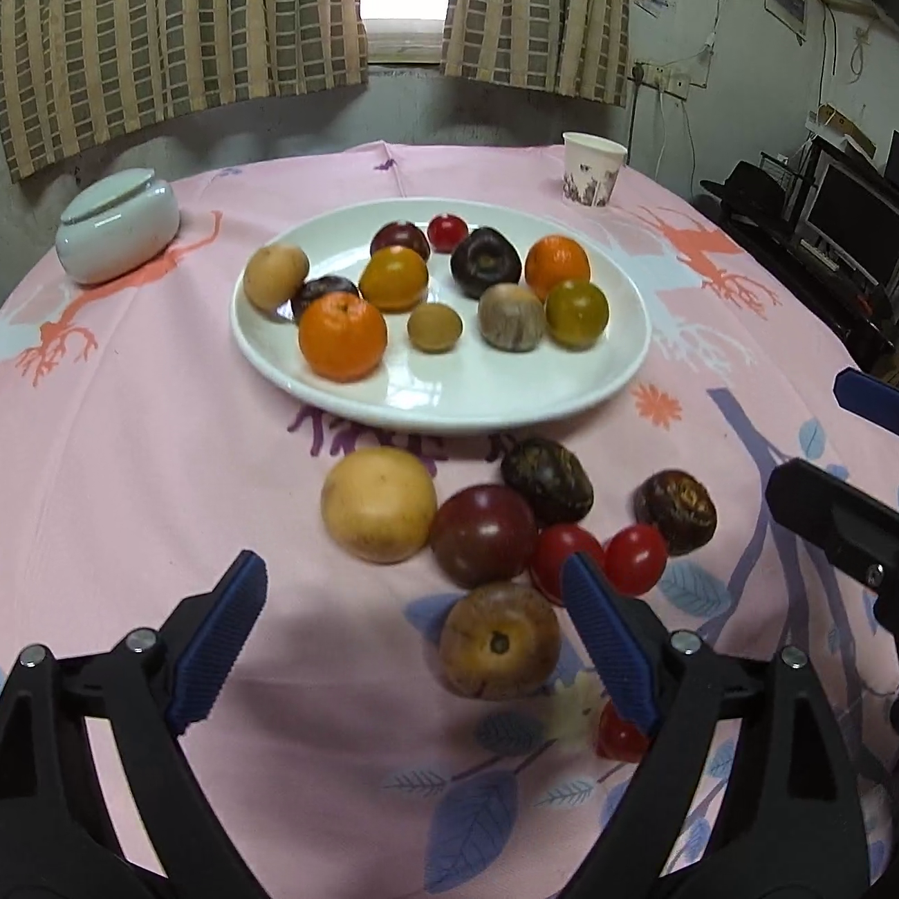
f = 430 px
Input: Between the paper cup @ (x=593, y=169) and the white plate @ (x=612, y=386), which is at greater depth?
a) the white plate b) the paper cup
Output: b)
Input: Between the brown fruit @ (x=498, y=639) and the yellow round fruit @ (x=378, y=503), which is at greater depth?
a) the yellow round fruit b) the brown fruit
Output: a)
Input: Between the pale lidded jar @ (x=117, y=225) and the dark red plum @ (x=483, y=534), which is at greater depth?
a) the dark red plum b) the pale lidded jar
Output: b)
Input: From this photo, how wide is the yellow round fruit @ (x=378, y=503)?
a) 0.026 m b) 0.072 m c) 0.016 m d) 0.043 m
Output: d)
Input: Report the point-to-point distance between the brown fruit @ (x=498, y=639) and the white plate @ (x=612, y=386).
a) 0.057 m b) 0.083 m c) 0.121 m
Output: c)
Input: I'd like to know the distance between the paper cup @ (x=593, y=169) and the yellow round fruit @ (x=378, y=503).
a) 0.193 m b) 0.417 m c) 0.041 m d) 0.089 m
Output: b)
